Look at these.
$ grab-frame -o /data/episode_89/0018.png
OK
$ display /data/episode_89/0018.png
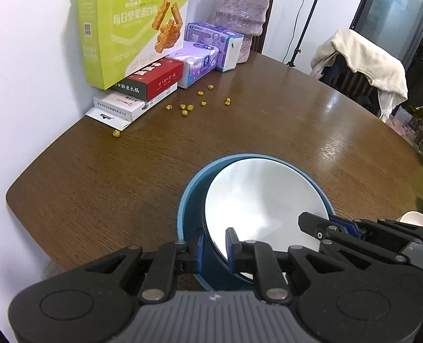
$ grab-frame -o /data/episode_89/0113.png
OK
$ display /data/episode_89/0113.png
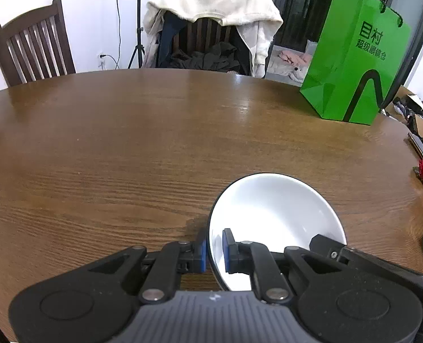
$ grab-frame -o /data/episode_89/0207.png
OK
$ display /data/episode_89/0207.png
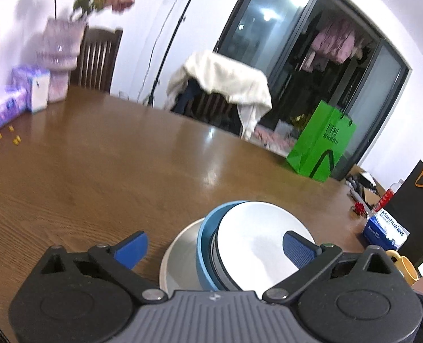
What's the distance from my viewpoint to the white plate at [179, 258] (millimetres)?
228 millimetres
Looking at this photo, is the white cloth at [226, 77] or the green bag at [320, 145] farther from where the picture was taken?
The white cloth
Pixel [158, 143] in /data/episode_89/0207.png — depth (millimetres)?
495 millimetres
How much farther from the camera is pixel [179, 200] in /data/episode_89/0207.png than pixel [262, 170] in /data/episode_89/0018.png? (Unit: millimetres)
162 millimetres
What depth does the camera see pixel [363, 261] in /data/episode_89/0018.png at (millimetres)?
90 millimetres
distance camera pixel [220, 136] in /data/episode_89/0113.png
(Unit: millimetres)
288 millimetres
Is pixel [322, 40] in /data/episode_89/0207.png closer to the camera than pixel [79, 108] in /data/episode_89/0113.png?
No
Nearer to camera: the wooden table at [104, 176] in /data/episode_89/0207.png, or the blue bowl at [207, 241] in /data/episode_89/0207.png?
The blue bowl
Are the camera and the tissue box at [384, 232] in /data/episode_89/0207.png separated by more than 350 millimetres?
Yes
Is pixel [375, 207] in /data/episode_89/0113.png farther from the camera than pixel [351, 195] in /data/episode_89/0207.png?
No
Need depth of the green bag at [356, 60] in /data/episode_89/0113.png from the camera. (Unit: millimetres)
270 millimetres
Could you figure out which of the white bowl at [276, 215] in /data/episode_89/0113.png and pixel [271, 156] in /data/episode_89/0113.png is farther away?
Pixel [271, 156] in /data/episode_89/0113.png
